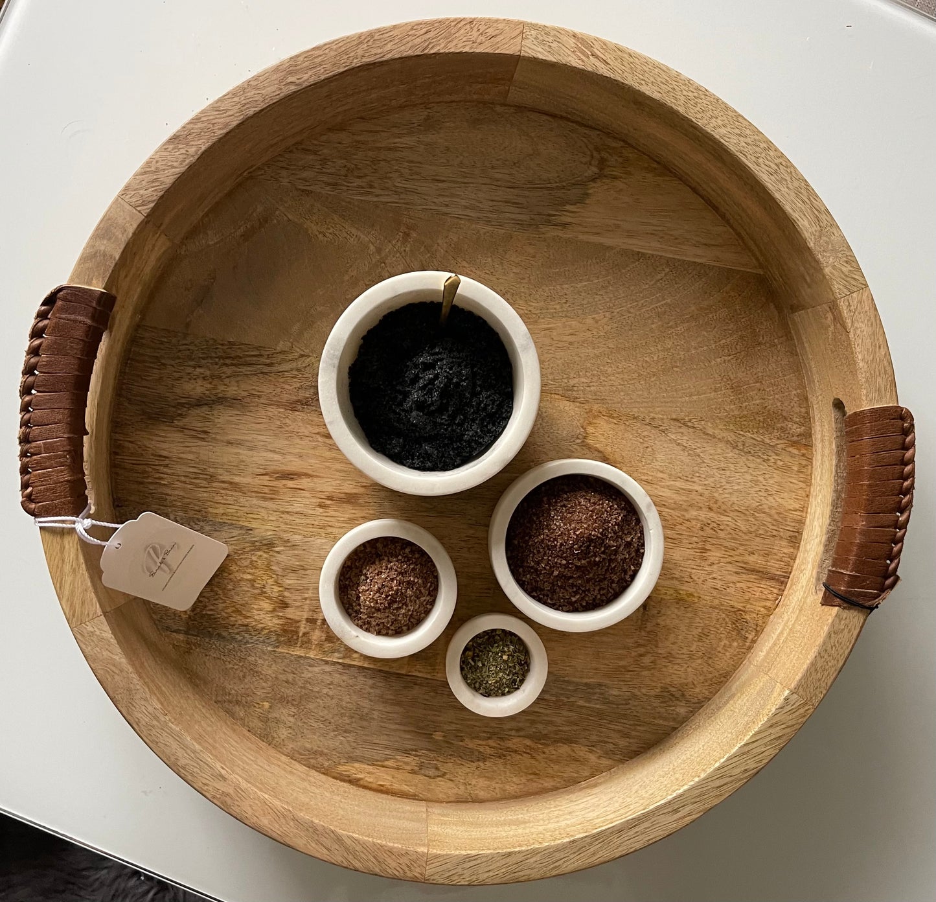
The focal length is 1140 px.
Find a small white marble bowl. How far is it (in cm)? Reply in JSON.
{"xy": [348, 352], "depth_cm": 53.7}
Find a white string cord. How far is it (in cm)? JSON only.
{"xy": [77, 525], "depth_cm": 50.9}
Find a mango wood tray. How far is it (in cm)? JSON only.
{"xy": [630, 380], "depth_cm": 58.1}
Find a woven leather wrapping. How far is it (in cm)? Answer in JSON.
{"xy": [59, 399], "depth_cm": 51.0}
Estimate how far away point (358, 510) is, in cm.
57.5
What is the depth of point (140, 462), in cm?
56.6
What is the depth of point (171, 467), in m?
0.568
